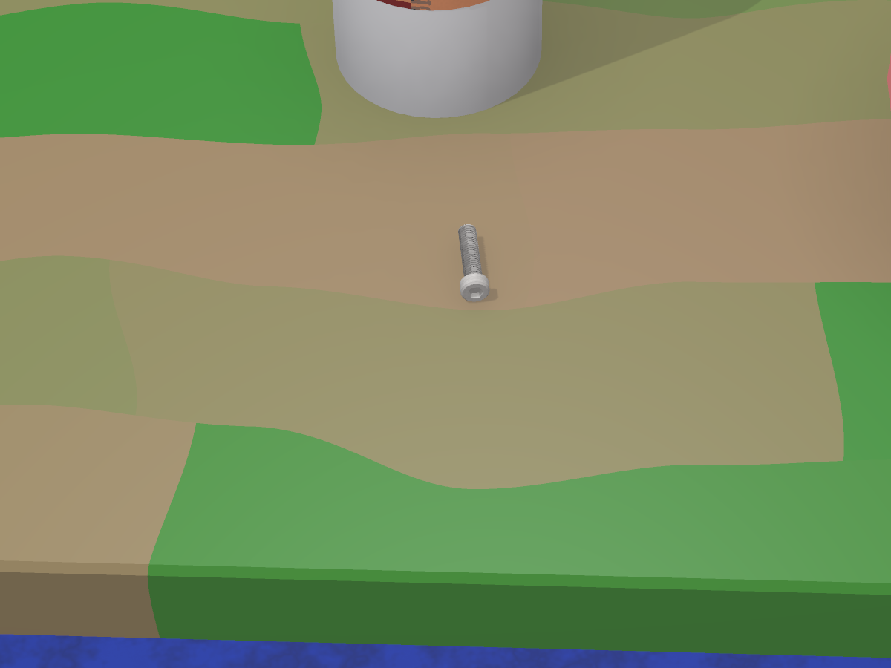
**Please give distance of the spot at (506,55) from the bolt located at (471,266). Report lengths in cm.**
7.3

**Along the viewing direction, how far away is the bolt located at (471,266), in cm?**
70.1

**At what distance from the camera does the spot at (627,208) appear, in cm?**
72.2

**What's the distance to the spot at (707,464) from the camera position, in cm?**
66.1

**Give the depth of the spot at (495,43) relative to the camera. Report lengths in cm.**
73.4

